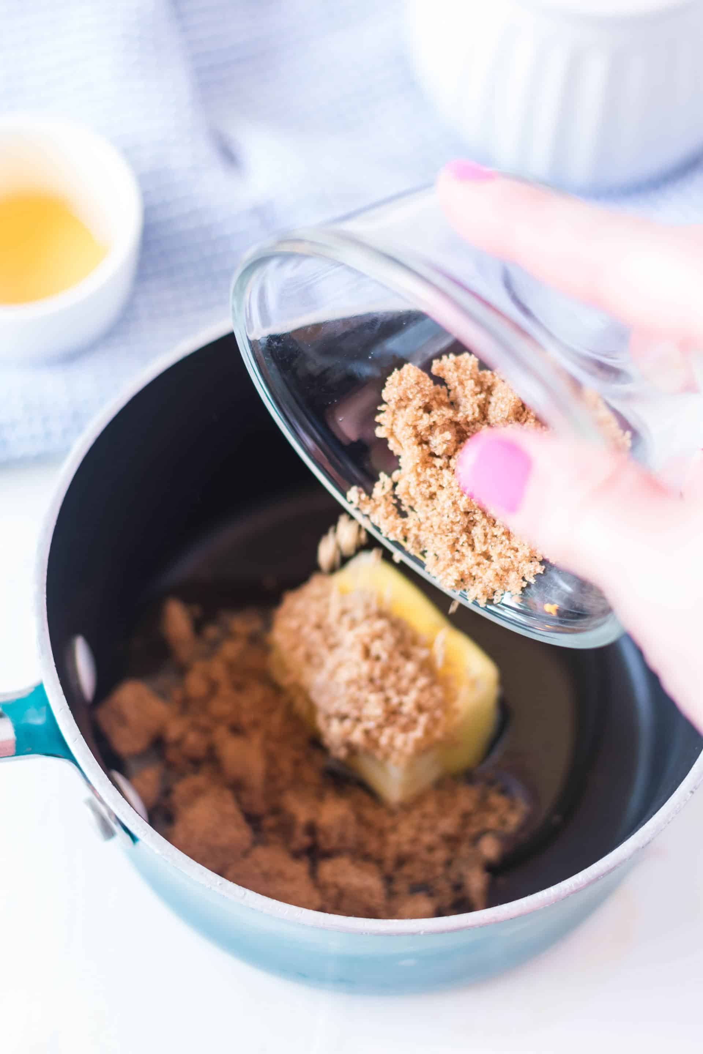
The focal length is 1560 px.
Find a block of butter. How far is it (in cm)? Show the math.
Position in the image: (452, 677)
Opposite edges: (370, 552), (448, 774)
Size in the image = √((448 - 370)² + (774 - 552)²) = 235 px
Physical size ≈ 5.5 cm
Distance from the camera = focal length · physical size / size in the image = 1560 · 5.5 / 235 = 36.5 cm
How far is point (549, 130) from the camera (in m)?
0.41
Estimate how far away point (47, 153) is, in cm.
42.0
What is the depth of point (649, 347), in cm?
32.7
